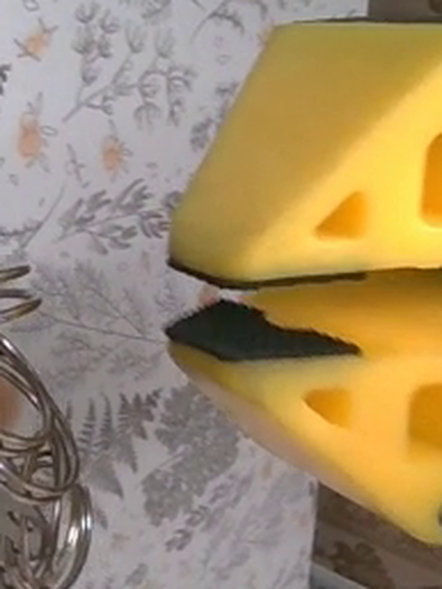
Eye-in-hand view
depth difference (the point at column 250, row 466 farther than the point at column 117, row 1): 24.0 centimetres
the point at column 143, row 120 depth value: 47.0 centimetres
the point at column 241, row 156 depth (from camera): 10.1 centimetres
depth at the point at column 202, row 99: 50.6 centimetres
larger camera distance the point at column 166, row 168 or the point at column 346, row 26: the point at column 166, row 168
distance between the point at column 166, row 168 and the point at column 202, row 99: 4.7 centimetres
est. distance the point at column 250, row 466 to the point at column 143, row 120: 30.5 centimetres
